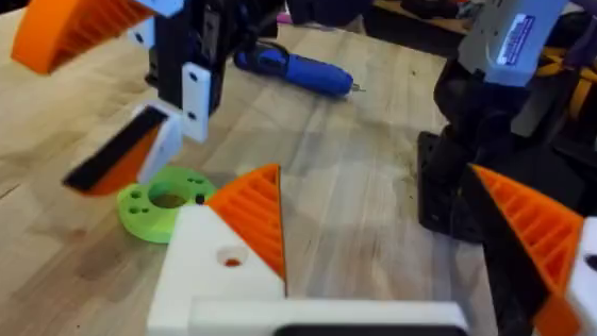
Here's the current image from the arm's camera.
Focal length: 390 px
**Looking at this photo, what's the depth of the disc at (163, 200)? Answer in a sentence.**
The disc at (163, 200) appears at a camera distance of 37.0 centimeters.

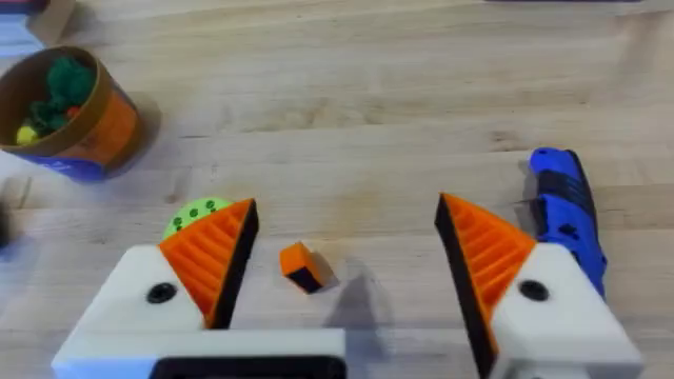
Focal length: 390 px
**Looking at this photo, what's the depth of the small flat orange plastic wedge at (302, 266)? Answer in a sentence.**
The small flat orange plastic wedge at (302, 266) appears at a camera distance of 30.2 centimeters.

